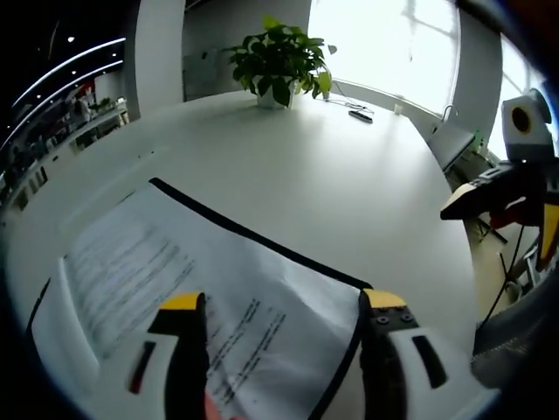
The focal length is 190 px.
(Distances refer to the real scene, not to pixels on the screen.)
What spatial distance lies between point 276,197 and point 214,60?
3.09 meters

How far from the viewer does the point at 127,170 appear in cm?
25.8

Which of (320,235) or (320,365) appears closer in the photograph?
(320,365)

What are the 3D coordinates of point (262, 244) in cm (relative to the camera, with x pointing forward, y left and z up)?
(16.6, 1.8, -3.2)

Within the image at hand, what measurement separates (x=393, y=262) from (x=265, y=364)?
5.84 inches

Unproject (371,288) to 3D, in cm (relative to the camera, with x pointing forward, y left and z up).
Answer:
(13.6, -7.8, -6.8)

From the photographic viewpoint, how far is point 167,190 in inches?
8.42

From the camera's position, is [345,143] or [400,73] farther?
[400,73]

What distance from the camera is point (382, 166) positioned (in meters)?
0.31

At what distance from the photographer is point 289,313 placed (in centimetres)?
10.8

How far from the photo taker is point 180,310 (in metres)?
0.08

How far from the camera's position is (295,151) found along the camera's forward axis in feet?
1.04

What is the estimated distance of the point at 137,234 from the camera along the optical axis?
15.1 cm

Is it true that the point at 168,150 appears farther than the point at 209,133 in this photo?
No

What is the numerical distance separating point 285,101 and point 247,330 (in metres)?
0.57

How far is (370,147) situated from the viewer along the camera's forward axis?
0.38 meters

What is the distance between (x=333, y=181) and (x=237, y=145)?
19.1 centimetres
